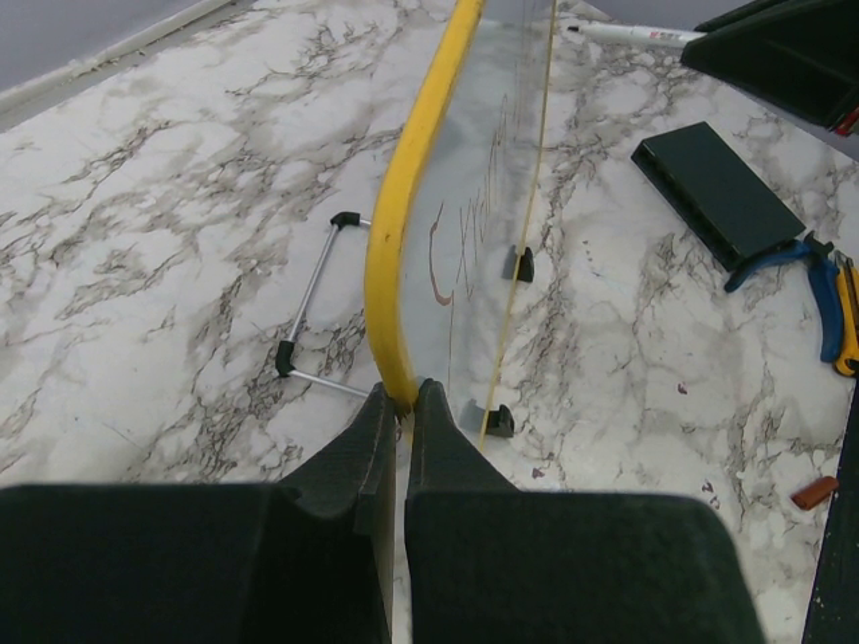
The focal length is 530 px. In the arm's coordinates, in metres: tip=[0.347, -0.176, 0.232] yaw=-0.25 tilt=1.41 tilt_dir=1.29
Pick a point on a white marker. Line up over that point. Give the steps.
White marker: at (624, 34)
Going straight down, the gripper lands at: (365, 529)
Error right in the image ≈ 0.117 m
Error up in the image ≈ 0.229 m
Image right, in the arm's axes = (cos(yaw), sin(yaw)) = (cos(-0.25), sin(-0.25)) = (0.969, -0.247)
Image up, in the arm's axes = (-sin(yaw), cos(yaw)) = (0.247, 0.969)
Move = error right × image right + error up × image up = 0.117 × (0.969, -0.247) + 0.229 × (0.247, 0.969) = (0.170, 0.193) m
Target = tip + move = (0.347, -0.176) + (0.170, 0.193) = (0.517, 0.017) m
Length of the move = √(0.170² + 0.193²) = 0.257 m
Lined up before the move (within 0.02 m)? 0.257 ≥ 0.02, so no
